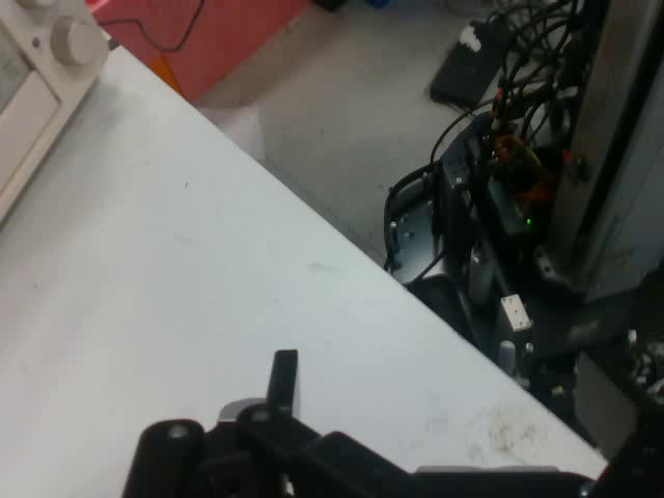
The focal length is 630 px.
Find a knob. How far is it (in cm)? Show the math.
Pixel: (77, 40)
Edges: (51, 40), (104, 40)
Span in pixels = 104 - 51 = 53 px
True span: about 4.6 cm
Distance from the camera = focal length * true span / span in pixels = 630 * 4.6 / 53 = 54.7 cm
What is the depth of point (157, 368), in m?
0.458
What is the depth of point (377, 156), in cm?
114.0
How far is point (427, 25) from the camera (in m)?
1.266
